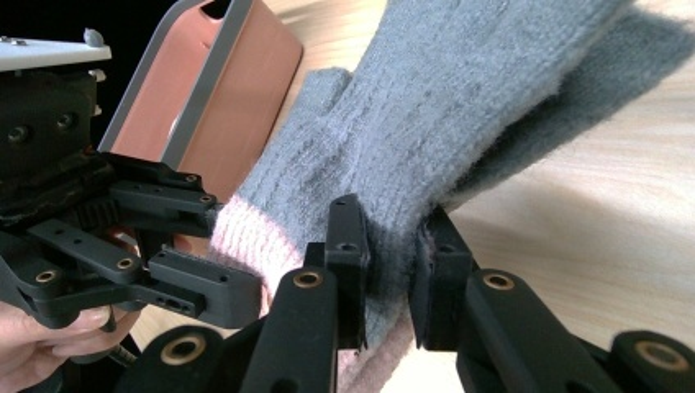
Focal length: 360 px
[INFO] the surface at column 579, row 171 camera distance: 7 in.
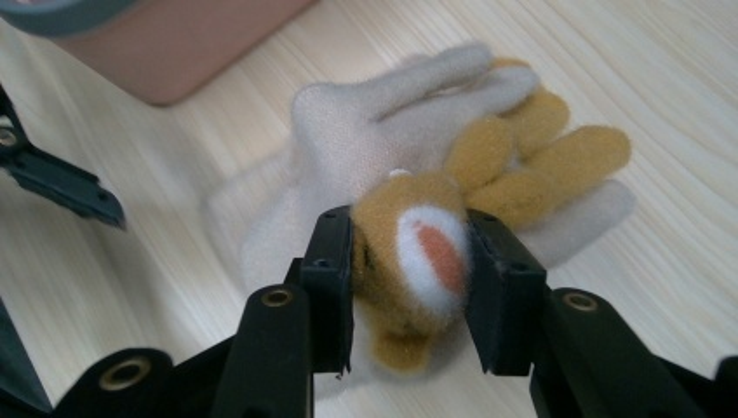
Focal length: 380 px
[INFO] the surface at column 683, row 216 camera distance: 8 in.
